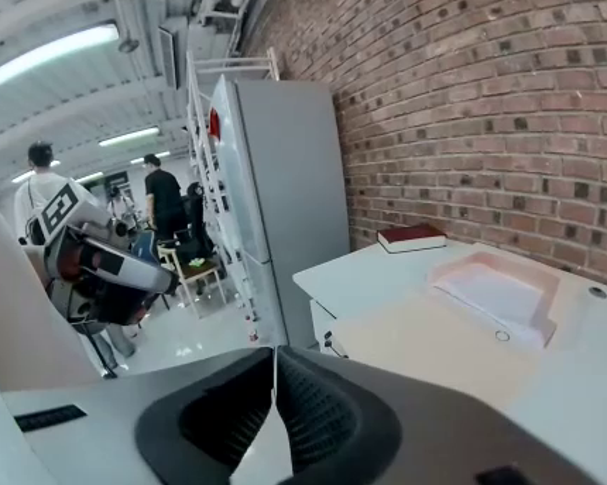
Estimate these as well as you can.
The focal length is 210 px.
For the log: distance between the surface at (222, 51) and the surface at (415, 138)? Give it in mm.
Looks like 2384 mm.
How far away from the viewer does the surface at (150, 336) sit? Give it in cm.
Maybe 155.7 cm.
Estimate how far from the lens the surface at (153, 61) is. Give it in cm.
About 186.0 cm from the camera.
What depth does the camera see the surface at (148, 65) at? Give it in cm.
About 190.2 cm from the camera.
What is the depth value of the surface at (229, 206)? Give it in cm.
About 133.5 cm from the camera.
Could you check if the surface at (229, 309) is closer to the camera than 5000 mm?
Yes
